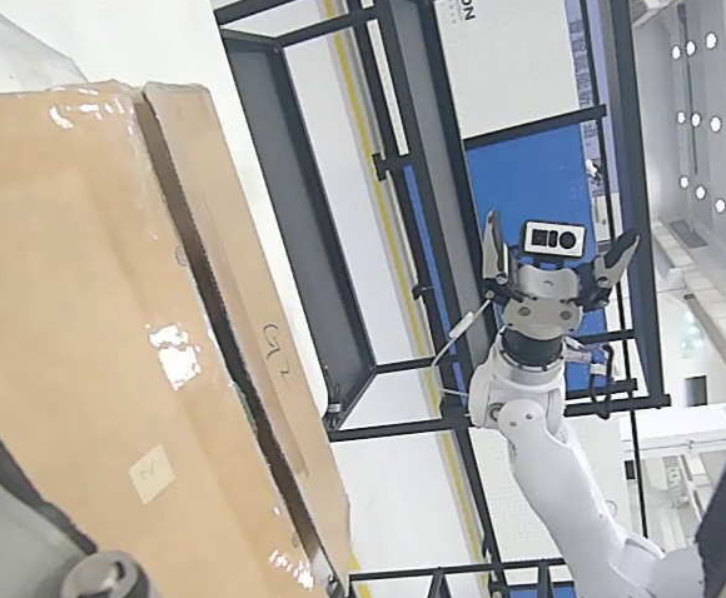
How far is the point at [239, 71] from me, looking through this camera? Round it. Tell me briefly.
Maybe 128 centimeters.

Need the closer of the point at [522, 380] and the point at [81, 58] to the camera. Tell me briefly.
Closer: the point at [81, 58]

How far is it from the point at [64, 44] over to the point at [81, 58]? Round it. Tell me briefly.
approx 2 centimeters

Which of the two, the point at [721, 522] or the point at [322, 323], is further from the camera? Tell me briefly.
The point at [322, 323] is more distant.

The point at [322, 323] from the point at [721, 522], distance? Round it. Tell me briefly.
Looks like 128 centimeters.

